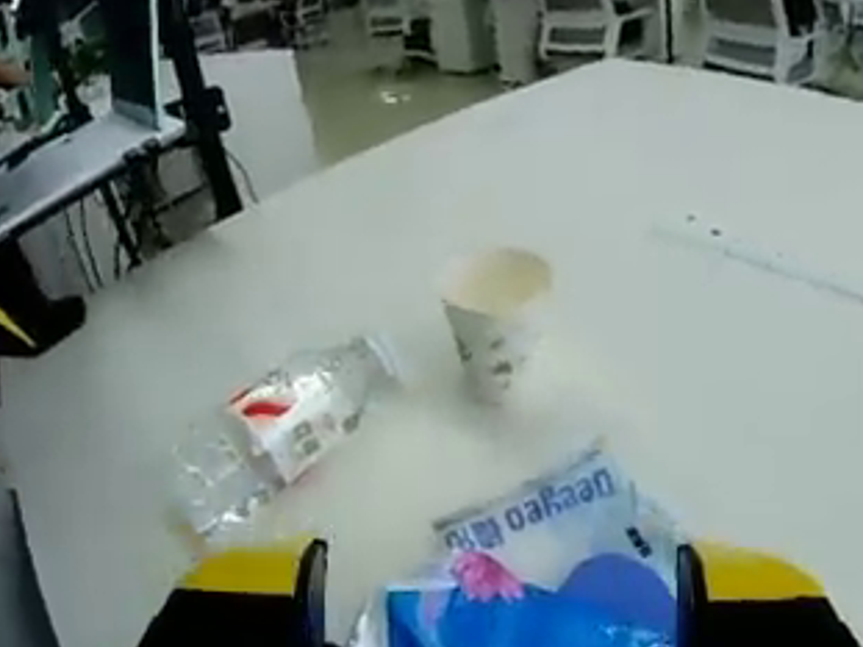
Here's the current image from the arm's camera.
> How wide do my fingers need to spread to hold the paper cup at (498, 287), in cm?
approx. 5.4 centimetres
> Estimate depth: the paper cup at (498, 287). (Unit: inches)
approx. 14.6 inches
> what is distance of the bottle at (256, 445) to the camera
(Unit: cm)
approx. 29.6 centimetres
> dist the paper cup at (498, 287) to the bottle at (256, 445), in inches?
approx. 6.9 inches
